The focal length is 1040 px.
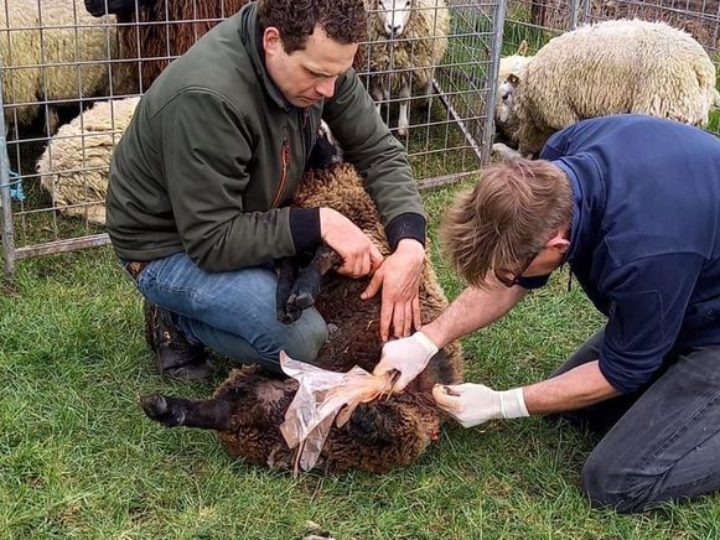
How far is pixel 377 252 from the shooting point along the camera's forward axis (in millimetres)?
3922

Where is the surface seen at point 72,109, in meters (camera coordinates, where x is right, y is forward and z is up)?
(-1.95, 7.12, 1.09)

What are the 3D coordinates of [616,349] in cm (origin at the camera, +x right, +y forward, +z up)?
(81, 329, -25)

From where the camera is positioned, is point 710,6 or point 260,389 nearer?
point 260,389

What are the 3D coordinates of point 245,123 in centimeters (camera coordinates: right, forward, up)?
(-40, 368, 52)

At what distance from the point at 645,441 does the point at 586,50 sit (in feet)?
13.2

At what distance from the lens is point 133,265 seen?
415cm

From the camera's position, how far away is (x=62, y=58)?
22.3ft

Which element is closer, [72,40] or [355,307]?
[355,307]

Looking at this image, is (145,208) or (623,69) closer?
(145,208)

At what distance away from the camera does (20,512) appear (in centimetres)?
352

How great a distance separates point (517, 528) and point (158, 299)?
1619 millimetres

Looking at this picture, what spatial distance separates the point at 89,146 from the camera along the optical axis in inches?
239

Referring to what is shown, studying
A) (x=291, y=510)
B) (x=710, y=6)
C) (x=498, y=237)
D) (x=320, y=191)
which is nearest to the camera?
(x=498, y=237)

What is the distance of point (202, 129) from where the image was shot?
11.8ft

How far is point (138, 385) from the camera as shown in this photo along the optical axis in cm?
431

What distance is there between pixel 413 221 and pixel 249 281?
0.68 m

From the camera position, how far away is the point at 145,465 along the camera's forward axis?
377 centimetres

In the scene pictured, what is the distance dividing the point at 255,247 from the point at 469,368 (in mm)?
1242

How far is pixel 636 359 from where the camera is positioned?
3.27 metres

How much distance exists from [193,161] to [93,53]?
11.5 feet

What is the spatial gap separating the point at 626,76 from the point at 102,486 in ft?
14.9

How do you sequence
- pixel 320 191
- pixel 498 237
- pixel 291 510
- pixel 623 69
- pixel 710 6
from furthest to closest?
pixel 710 6
pixel 623 69
pixel 320 191
pixel 291 510
pixel 498 237
